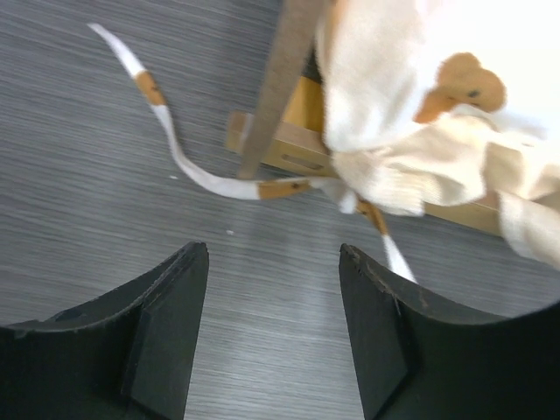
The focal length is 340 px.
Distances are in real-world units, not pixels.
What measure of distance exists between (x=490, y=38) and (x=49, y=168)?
256mm

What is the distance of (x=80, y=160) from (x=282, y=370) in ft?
0.67

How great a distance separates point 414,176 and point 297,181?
73 millimetres

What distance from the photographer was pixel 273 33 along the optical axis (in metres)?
0.26

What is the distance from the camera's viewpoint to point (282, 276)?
0.25 meters

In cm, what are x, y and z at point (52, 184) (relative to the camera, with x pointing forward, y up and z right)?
(22.9, 1.9, -15.4)

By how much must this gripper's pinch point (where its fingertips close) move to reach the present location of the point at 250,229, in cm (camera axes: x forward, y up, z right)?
(9.9, 0.5, -1.8)

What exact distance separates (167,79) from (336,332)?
0.729ft

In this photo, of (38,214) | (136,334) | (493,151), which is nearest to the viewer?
(136,334)

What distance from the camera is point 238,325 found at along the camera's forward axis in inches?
9.54

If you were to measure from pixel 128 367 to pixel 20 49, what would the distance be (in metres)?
0.26

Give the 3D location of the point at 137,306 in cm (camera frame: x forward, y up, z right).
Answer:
(8.1, -2.3, -3.4)

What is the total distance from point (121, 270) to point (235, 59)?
17.3 centimetres

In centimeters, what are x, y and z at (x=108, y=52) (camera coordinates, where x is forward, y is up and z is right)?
(24.2, 11.3, -12.3)

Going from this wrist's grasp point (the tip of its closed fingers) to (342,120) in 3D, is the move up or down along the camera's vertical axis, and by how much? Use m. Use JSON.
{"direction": "up", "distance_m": 0.054}

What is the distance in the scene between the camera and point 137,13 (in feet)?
0.81

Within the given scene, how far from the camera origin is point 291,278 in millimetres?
251

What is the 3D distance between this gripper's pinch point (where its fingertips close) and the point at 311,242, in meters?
0.11

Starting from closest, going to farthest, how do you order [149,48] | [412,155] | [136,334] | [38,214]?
[136,334] < [412,155] < [38,214] < [149,48]

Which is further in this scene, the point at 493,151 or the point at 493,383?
the point at 493,151

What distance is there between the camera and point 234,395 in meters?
0.24

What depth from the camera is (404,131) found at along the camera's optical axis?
132mm

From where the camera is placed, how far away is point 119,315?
7.4 centimetres

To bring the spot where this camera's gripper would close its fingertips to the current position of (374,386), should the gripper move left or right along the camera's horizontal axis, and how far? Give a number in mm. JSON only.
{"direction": "right", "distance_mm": 31}

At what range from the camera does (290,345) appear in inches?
9.73

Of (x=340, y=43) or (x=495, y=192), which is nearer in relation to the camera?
(x=340, y=43)
